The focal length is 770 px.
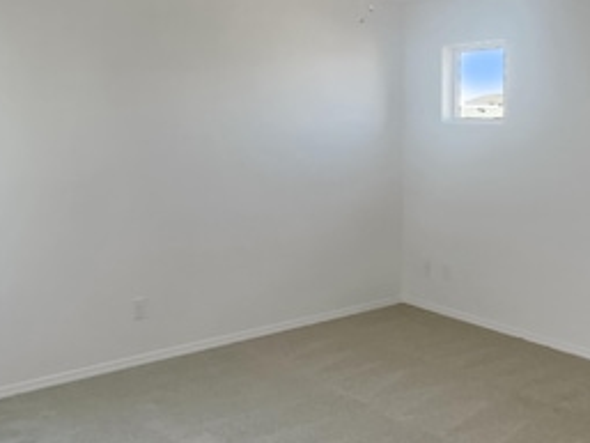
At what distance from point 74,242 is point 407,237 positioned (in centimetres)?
282

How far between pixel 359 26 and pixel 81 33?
7.35ft

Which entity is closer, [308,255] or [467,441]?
[467,441]

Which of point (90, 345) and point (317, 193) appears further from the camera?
point (317, 193)

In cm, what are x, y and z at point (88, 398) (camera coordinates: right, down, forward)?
(-116, 101, 441)

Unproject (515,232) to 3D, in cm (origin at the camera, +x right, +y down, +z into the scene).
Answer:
(159, 9, 548)

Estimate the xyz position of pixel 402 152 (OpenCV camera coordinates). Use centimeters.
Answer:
(90, -56, 641)

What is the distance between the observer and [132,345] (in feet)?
16.5

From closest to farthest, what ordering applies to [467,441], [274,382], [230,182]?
1. [467,441]
2. [274,382]
3. [230,182]

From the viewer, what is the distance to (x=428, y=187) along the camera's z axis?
20.4 feet

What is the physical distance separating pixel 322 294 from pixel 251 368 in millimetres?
1280

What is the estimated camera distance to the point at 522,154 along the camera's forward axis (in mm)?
5416

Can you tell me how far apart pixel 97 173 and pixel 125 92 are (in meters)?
0.52

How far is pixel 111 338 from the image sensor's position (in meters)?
4.92

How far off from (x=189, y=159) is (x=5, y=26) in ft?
4.42

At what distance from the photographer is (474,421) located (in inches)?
154

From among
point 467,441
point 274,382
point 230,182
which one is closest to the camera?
point 467,441

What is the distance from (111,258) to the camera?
491 centimetres

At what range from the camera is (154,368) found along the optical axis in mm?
4938

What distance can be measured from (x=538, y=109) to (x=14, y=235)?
3.44m

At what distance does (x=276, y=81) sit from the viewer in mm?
5613

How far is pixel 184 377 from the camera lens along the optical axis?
4735 mm

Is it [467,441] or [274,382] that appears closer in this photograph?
[467,441]
